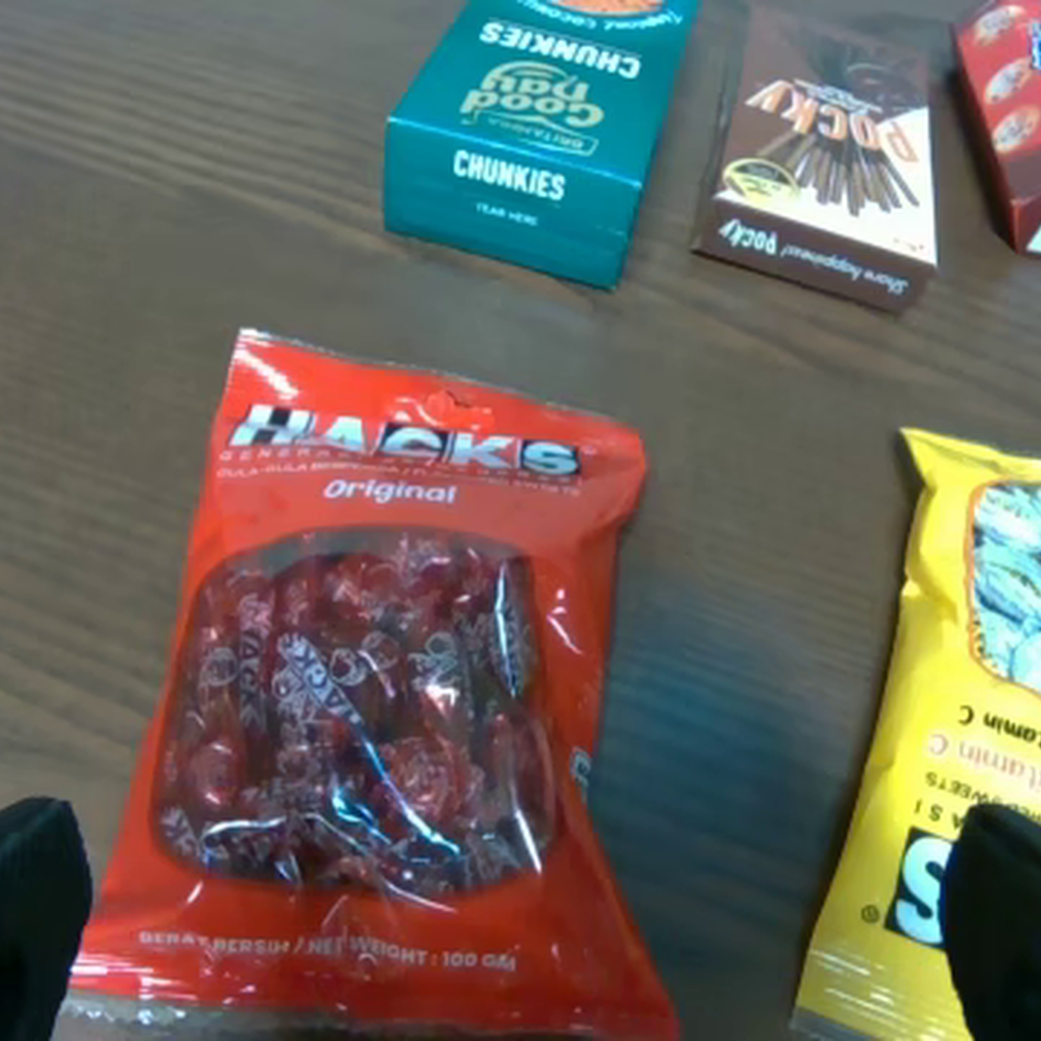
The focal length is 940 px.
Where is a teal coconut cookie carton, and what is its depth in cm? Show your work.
Pixel: (521, 131)
Opposite edges: (414, 81), (654, 146)
Span in the image = sqrt((654 - 414)^2 + (146 - 81)^2) = 249 px
True span: about 7.6 cm
Distance = focal length * true span / span in the image = 940 * 7.6 / 249 = 28.7 cm
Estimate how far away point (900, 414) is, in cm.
29.1
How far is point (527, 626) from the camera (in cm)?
19.0
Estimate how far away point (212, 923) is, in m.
0.158
